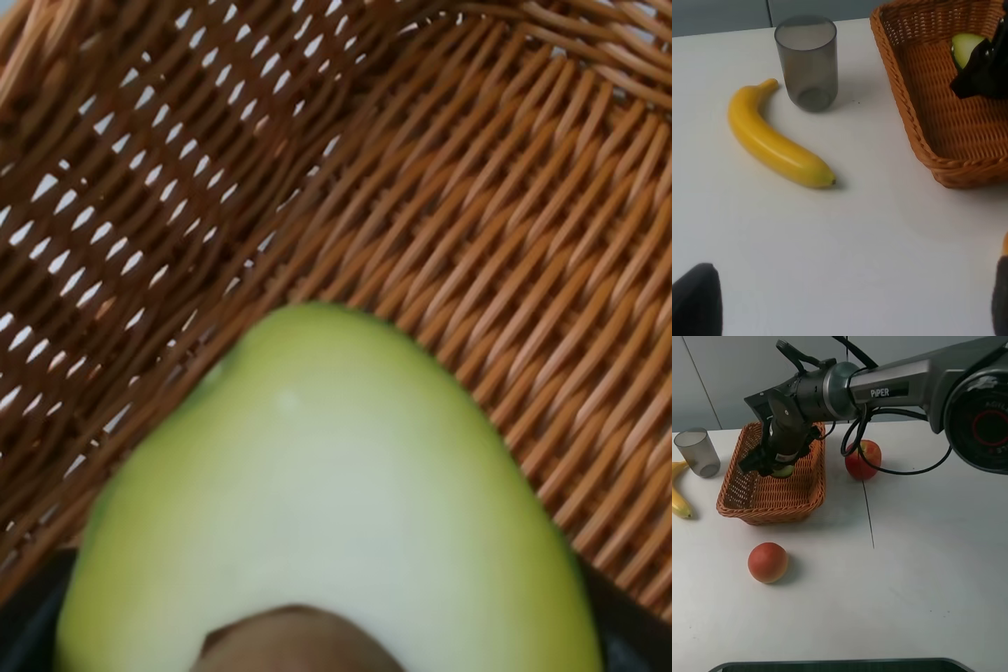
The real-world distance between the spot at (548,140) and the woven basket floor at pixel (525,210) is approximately 0.8 inches.
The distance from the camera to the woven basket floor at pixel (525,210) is 8.1 inches.
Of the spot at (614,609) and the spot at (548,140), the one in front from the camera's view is the spot at (614,609).
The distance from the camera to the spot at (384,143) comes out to 8.4 inches.
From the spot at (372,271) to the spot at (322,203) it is 0.9 inches.
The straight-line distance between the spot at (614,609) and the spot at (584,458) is 3.9 inches.
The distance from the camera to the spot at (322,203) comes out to 8.2 inches.
